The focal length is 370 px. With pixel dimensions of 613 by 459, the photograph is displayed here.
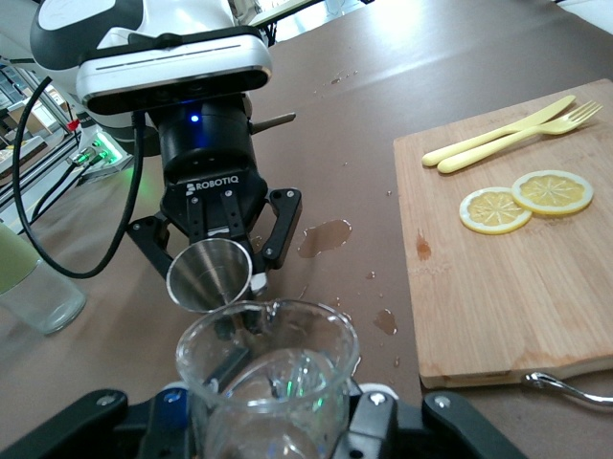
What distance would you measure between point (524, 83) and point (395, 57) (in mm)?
350

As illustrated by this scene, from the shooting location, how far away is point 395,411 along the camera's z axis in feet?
0.371

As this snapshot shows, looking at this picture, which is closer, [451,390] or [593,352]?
[593,352]

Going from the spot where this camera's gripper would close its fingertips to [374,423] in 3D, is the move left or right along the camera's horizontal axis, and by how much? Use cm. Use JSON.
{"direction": "right", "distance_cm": 2.9}

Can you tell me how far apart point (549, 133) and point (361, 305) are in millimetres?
257

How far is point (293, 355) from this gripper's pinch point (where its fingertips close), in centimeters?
3.8

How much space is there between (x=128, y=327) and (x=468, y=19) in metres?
0.873

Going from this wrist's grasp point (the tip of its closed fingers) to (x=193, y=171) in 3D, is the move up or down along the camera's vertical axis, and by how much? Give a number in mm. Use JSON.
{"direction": "up", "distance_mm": 104}

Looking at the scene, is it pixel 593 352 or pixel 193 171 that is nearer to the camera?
pixel 593 352

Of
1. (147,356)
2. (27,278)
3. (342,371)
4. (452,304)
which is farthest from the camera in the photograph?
(27,278)

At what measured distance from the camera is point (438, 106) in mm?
548

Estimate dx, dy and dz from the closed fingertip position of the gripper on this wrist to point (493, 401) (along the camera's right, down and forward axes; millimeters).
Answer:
(126, 46, 65)

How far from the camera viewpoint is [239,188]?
27.3cm

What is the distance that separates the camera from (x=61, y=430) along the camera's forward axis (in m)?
0.099

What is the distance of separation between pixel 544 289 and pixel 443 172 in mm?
170

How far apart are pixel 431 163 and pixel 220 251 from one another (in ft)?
0.886

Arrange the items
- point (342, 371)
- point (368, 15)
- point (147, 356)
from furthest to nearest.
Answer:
1. point (368, 15)
2. point (147, 356)
3. point (342, 371)

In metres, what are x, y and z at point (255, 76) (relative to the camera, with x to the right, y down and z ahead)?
(-0.037, -0.107, 0.257)

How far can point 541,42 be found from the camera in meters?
0.577

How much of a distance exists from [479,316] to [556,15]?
649 mm

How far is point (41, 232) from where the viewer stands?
80.8 centimetres

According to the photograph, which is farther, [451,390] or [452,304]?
[452,304]

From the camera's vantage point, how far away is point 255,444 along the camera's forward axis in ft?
0.310

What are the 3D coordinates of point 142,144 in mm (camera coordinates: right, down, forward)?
(-125, -65, 277)

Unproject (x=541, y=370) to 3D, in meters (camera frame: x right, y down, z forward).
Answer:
(0.139, 0.083, 0.218)

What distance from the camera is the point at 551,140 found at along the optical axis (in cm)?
36.8

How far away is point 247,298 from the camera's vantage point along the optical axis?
0.772ft
